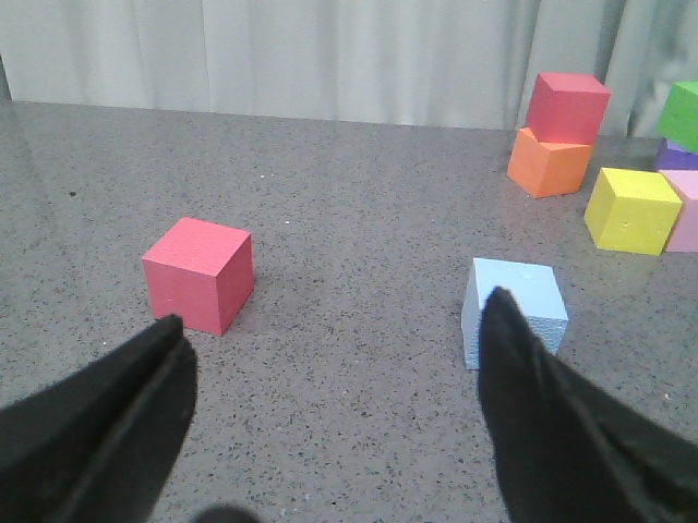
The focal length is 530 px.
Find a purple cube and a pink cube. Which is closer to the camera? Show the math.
Purple cube: pixel (674, 158), depth ~ 60.4 cm
Pink cube: pixel (200, 272), depth ~ 38.2 cm
Comparison: 38.2 < 60.4
Answer: pink cube
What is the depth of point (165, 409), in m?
0.092
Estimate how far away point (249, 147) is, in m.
0.690
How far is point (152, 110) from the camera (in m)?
0.771
